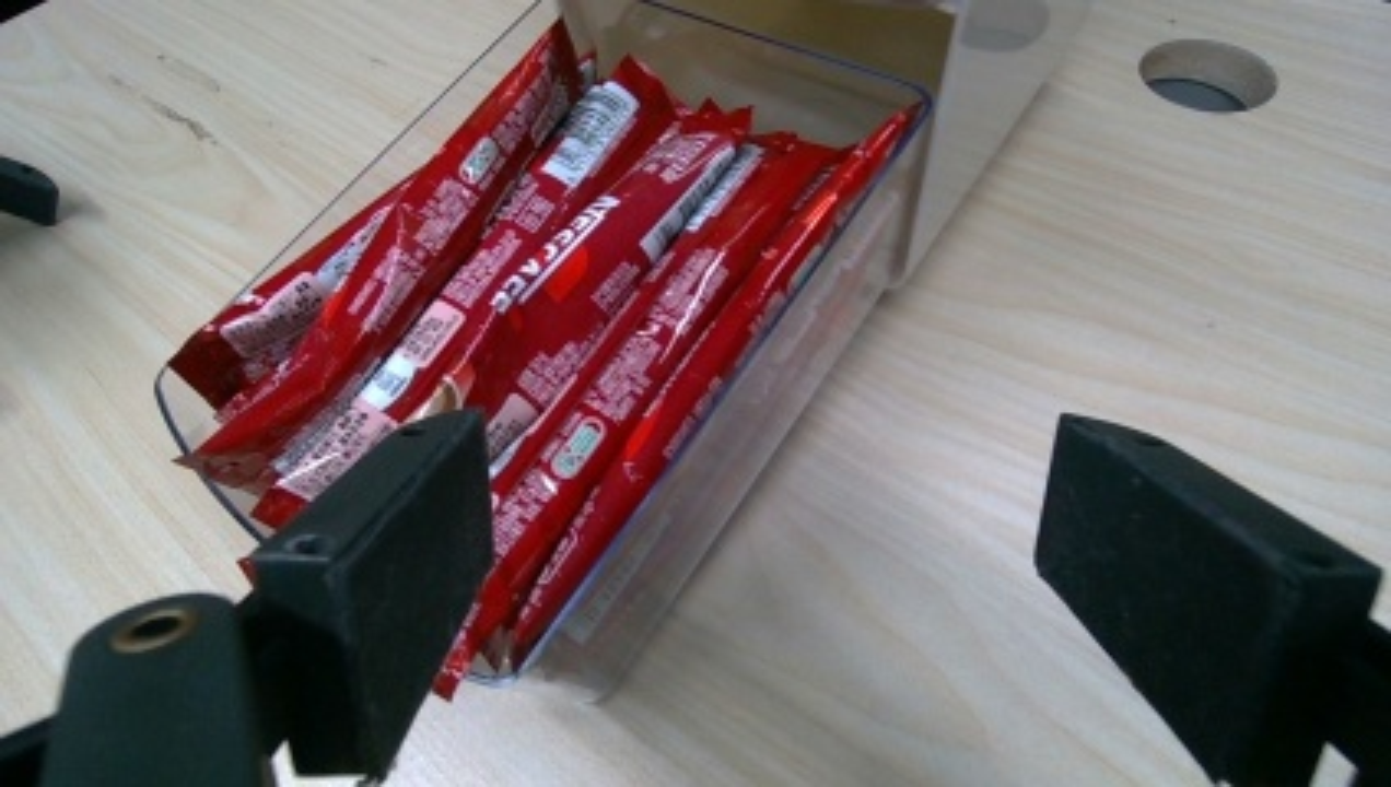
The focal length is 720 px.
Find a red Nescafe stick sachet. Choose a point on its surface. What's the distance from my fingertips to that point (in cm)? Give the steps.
Where the fingertips would meet: pixel (750, 434), depth ≈ 11.2 cm
Red Nescafe stick sachet: pixel (421, 244), depth ≈ 17.5 cm
Ahead = object depth − fingertip depth = 17.5 − 11.2 = 6.3 cm
Right of the fingertips ≈ -7.6 cm
Down from the fingertips ≈ -4.3 cm
Total distance = √(ahead² + right² + down²) = √(6.3² + (-7.6)² + (-4.3)²) = 10.8 cm
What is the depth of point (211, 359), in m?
0.167
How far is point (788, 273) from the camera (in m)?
0.153
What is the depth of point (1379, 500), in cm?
18.8
